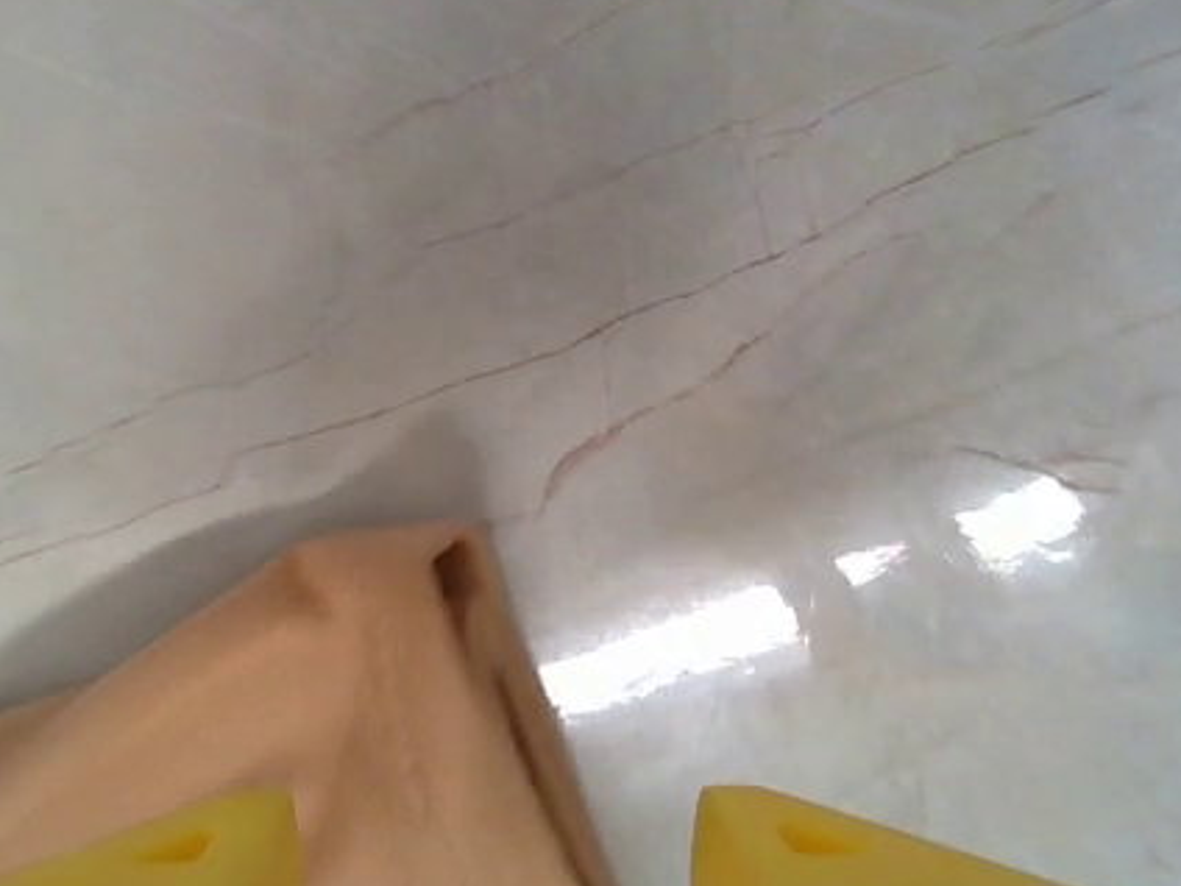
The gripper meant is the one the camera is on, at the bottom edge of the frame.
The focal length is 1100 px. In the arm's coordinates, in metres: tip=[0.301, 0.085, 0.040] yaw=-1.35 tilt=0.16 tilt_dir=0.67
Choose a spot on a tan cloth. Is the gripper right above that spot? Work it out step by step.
Tan cloth: at (360, 678)
Spot straight below the gripper: (510, 653)
Offset right in the picture ~ -0.017 m
Offset up in the picture ~ -0.004 m
Picture right, in the arm's axes = (cos(yaw), sin(yaw)) = (cos(-1.35), sin(-1.35)) = (0.219, -0.976)
Picture up, in the arm's axes = (-sin(yaw), cos(yaw)) = (0.976, 0.219)
Move = offset right * picture right + offset up * picture up = -0.017 * (0.219, -0.976) + (-0.004) * (0.976, 0.219) = (-0.008, 0.016) m
New position = tip + move = (0.301, 0.085) + (-0.008, 0.016) = (0.293, 0.101) m
Length of the move = sqrt((-0.008)**2 + 0.016**2) = 0.018 m
Lined up (within 0.02 m)? 0.018 < 0.02, so yes
